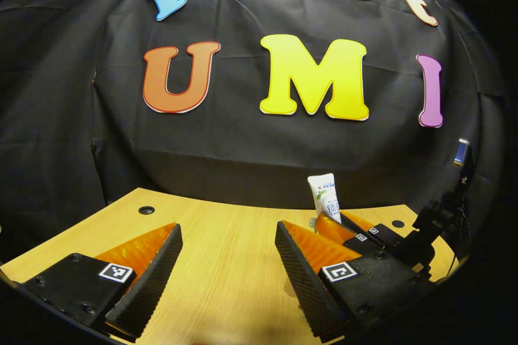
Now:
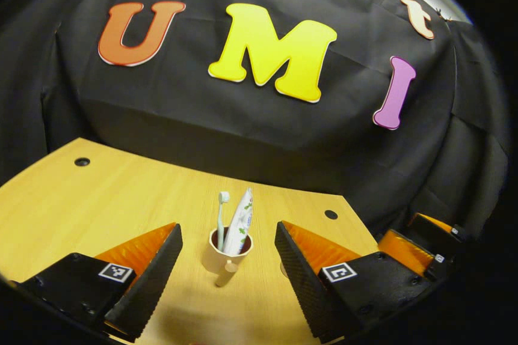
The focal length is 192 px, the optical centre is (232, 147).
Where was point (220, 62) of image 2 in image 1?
[269, 97]
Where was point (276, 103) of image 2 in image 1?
[330, 128]
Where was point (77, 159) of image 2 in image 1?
[140, 208]
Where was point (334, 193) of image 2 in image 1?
[397, 203]
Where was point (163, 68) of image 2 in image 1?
[215, 111]
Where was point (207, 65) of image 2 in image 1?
[257, 103]
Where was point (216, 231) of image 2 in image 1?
hidden
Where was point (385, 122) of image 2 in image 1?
[430, 121]
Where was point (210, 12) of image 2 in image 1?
[245, 47]
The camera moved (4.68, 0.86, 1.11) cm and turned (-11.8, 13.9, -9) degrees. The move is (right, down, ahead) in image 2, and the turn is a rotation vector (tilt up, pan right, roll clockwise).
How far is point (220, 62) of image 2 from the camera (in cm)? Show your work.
In image 1: (269, 97)
Lens distortion: too large to triangulate
Depth by eye ≈ 47.7 cm
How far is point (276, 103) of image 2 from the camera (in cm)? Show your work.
In image 1: (330, 128)
Lens distortion: too large to triangulate
Depth by eye ≈ 51.4 cm
